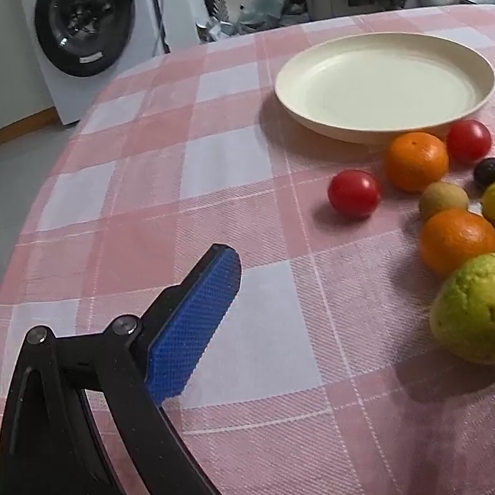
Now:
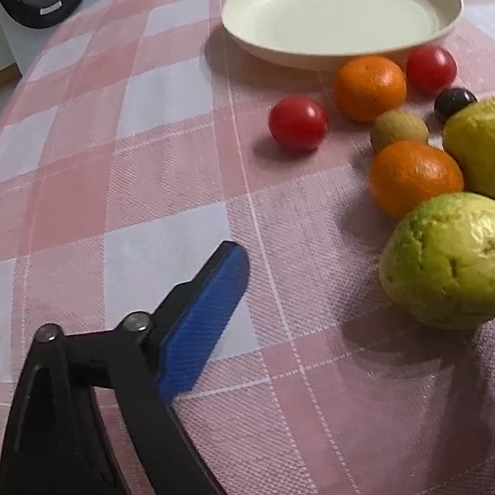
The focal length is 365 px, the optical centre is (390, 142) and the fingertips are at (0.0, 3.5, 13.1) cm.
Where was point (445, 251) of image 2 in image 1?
[485, 300]
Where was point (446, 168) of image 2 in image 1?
[485, 232]
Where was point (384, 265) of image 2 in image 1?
[434, 314]
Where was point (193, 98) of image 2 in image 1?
[252, 165]
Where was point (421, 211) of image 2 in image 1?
[465, 269]
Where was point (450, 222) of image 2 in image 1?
[489, 277]
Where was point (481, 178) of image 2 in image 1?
out of view
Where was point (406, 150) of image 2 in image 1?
[451, 218]
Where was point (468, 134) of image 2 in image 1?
out of view
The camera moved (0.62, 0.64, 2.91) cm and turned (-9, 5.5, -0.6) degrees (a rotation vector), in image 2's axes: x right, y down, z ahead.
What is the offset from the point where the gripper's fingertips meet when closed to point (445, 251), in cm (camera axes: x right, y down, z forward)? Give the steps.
In image 1: (485, 300)
Lens distortion: too large to triangulate
Depth: about 10.9 cm
Right of the camera: about 1.7 cm
Down from the camera: about 3.4 cm
Offset = (right, down, depth) - fingertips = (1.7, 3.4, 10.9) - (0.0, 3.5, 13.1) = (1.7, -0.1, -2.2) cm
Is that point where the fingertips would close? yes
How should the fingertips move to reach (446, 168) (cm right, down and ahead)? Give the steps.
In image 1: (485, 232)
Lens distortion: small
Corrected for the turn = (485, 232) rotated by (9, -5.5, 0.6) degrees = (446, 173)
Disparity in y = 173 - 168 = 5 px, too small to triangulate
Depth: about 15.2 cm
Right of the camera = (x - centre x) * depth / focal length = (446 - 390) * 15.2 / 365 = 2.3 cm
Down from the camera = (y - centre y) * depth / focal length = (168 - 142) * 15.2 / 365 = 1.1 cm
Offset = (right, down, depth) - fingertips = (2.3, 1.1, 15.2) - (0.0, 3.5, 13.1) = (2.3, -2.4, 2.1) cm
Is that point where the fingertips would close? no
